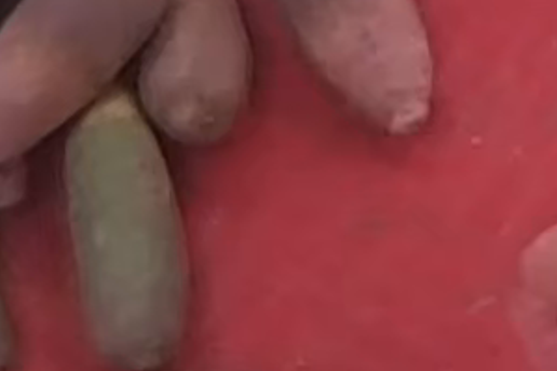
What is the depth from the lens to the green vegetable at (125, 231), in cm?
70.7
